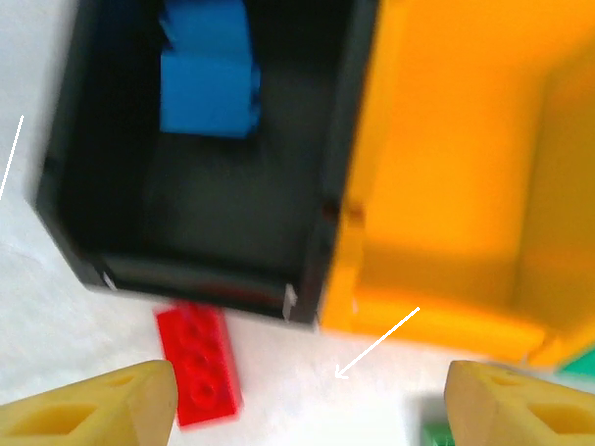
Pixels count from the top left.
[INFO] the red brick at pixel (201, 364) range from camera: 20.3 centimetres
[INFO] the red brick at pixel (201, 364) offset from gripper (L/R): left by 5.7 centimetres
